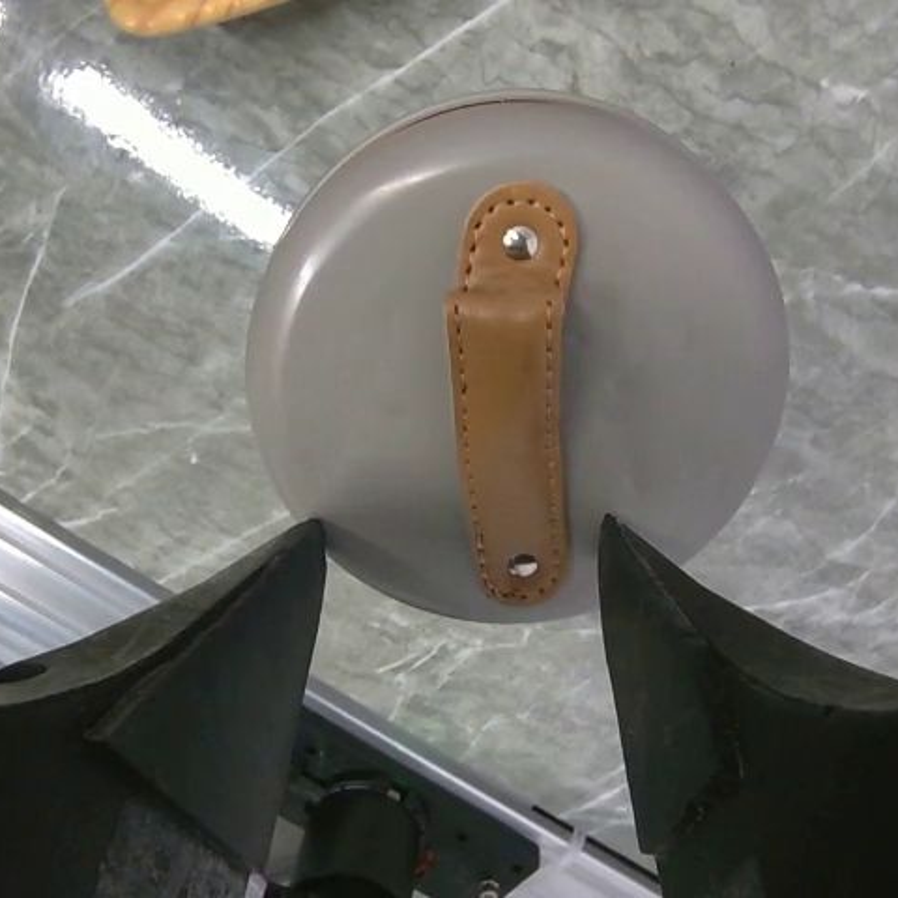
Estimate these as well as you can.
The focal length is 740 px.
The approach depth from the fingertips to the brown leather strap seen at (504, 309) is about 14 mm.
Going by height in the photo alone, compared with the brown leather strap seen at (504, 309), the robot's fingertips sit lower.
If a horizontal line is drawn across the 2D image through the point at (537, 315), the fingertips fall below it.
